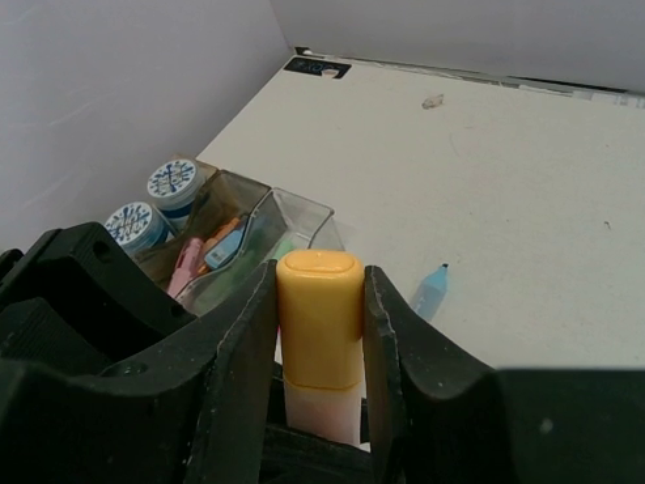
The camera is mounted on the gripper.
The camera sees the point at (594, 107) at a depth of 55 centimeters.
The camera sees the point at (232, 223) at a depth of 59 centimeters.
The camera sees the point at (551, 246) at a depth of 47 centimeters.
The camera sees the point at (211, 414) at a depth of 7 centimeters.
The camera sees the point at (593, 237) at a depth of 46 centimeters.
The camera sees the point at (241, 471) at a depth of 9 centimeters.
